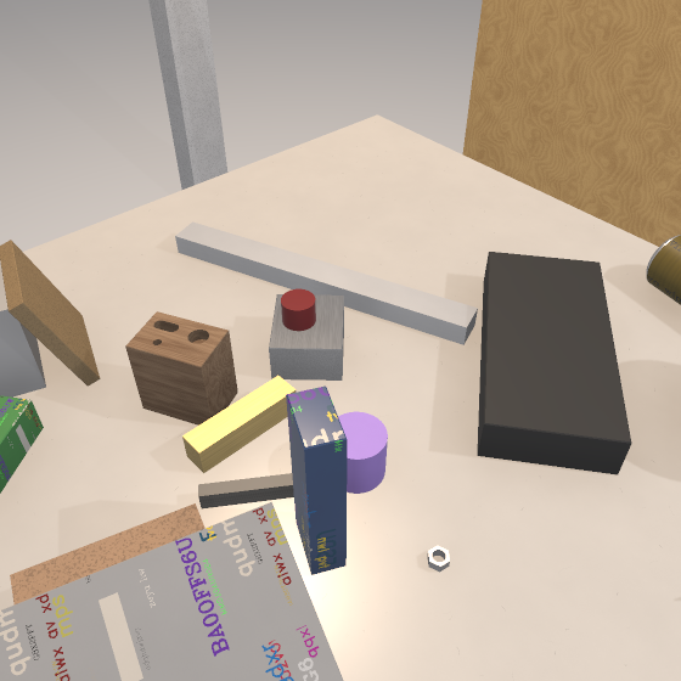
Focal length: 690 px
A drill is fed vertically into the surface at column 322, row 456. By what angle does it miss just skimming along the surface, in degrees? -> 0°
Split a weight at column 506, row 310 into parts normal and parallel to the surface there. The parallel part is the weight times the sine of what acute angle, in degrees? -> 0°
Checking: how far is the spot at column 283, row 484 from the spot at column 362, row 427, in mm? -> 66 mm
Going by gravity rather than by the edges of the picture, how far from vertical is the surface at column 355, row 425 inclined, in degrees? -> 90°
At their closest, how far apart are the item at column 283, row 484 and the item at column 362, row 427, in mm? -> 25 mm
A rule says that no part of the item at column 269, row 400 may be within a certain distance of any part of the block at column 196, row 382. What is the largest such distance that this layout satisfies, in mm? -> 8 mm
